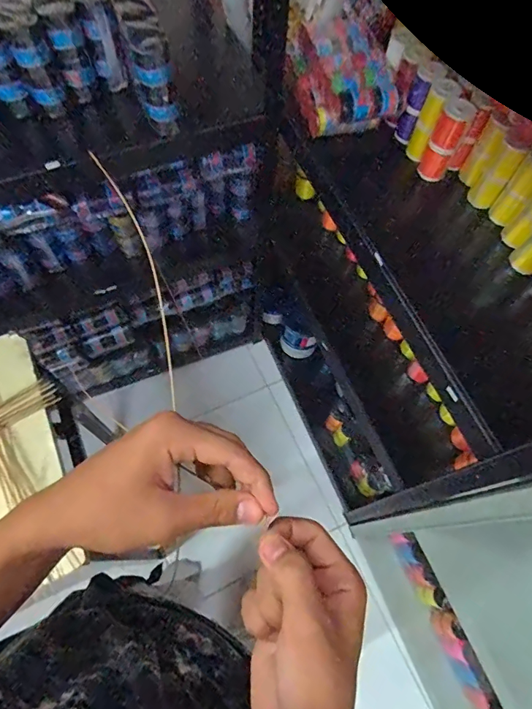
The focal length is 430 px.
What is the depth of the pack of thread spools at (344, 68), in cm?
70.3
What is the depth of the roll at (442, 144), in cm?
64.1
